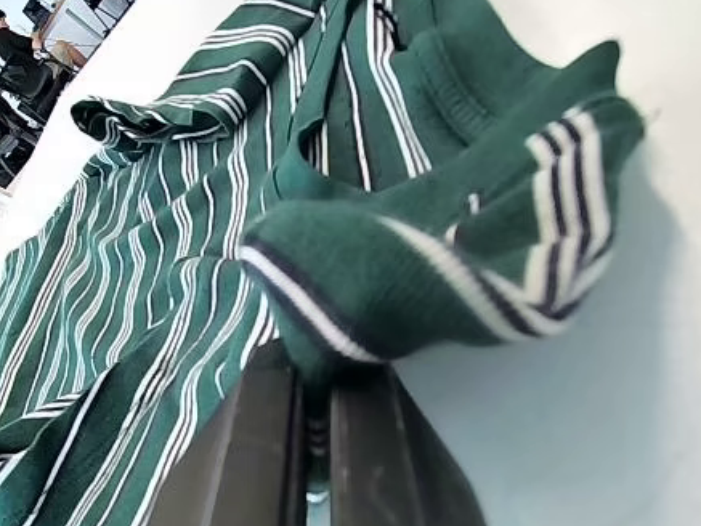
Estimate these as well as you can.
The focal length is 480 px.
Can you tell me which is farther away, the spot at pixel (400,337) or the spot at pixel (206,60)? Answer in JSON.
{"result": "spot at pixel (206,60)"}
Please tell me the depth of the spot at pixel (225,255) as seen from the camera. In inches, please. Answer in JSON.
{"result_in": 6.5}
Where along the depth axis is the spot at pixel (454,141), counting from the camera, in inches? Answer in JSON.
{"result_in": 4.8}
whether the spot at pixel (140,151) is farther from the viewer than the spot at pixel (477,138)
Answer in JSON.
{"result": true}
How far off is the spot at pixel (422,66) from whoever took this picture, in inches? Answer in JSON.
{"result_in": 5.5}
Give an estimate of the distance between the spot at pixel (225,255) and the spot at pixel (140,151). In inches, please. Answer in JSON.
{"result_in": 6.6}
